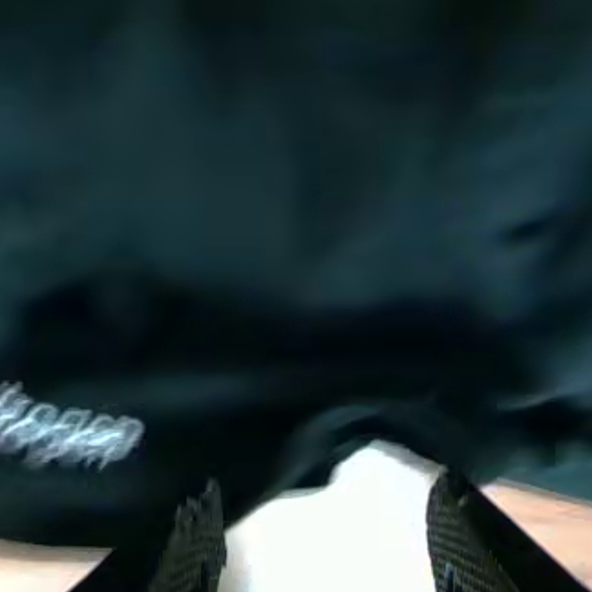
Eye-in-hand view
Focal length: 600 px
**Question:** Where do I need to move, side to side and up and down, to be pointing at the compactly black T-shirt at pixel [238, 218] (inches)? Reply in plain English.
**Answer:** Along its own axes, the gripper should go toward the compactly black T-shirt by 0.9 in to the left and 0.9 in up.

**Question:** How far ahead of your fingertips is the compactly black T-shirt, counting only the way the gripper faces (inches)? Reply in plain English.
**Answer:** The gripper's remaining advance to be level with the compactly black T-shirt is 2.9 in.

